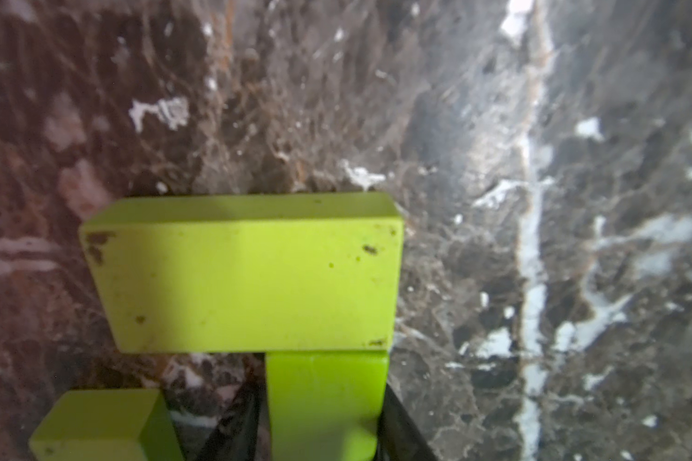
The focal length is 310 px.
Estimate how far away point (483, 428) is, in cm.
10.1
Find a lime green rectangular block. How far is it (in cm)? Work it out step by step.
Location: (325, 388)
Endpoints: (271, 428), (376, 428)
Apparent size = 376 - 271 = 105 px
Physical size ≈ 2.7 cm
Depth = focal length · physical size / apparent size = 310 · 2.7 / 105 = 8.0 cm
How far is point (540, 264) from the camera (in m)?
0.077
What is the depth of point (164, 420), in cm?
9.4
